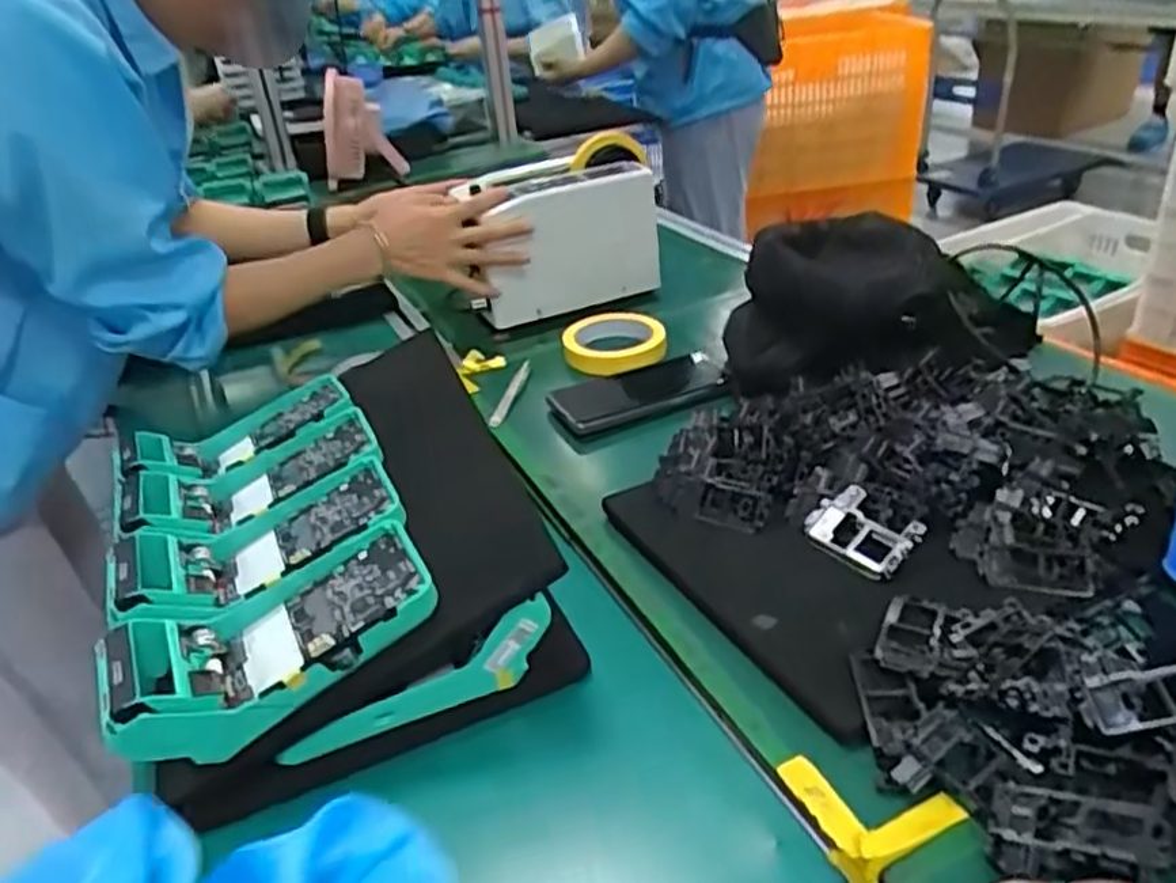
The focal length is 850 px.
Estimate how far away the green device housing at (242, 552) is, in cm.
52.9
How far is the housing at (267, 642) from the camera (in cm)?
47.2
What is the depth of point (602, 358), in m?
0.841
